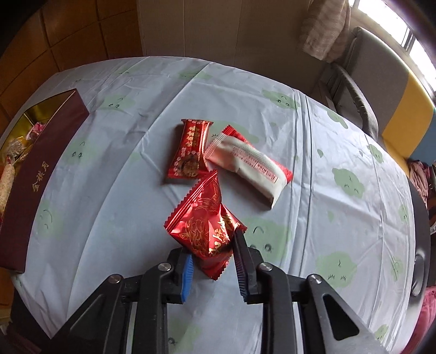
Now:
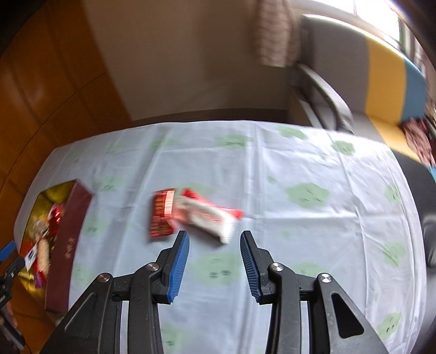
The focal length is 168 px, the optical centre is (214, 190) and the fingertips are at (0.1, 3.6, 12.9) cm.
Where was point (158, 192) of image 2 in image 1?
[189, 120]
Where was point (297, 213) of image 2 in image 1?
[341, 196]
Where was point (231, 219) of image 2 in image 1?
[284, 180]
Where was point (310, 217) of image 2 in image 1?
[350, 205]
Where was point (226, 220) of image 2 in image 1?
[279, 179]
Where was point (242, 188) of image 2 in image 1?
[293, 150]
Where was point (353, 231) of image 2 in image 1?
[377, 234]
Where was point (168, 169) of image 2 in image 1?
[202, 102]
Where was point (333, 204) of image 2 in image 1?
[367, 201]
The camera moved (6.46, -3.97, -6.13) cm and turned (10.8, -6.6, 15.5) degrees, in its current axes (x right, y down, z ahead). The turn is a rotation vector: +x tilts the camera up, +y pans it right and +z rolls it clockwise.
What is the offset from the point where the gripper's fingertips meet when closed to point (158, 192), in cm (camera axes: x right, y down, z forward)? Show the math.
Same point in image 1: (189, 120)
Lens distortion: small
Without the rotation = (189, 120) rotated by (-10.8, 6.6, -15.5) degrees = (197, 161)
Shift in x = 197 - 158 = 39 px
Pixels from centre = 197 - 214 = -17 px
Depth = (focal length * move right - pixels from centre * move ahead) / shift = (168 * 6.46 - (-17) * (-6.13)) / 39 = (1085.28 - 104.21) / 39 = 981.07 / 39 = 25.2 cm
Right of the camera ≈ -8.8 cm
Down from the camera ≈ 0.3 cm
From the fingertips = (right, down, depth) - fingertips = (-8.8, 0.3, 25.2) - (0.1, 3.6, 12.9) = (-8.9, -3.3, 12.3) cm
Between the fingers? no
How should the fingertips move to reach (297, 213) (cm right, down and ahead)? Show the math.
Same point in image 1: (341, 196)
Lens distortion: too large to triangulate
Depth by eye ≈ 20.9 cm
Right of the camera ≈ 11.5 cm
Down from the camera ≈ 3.2 cm
From the fingertips = (right, down, depth) - fingertips = (11.5, 3.2, 20.9) - (0.1, 3.6, 12.9) = (11.4, -0.4, 8.0) cm
Between the fingers? no
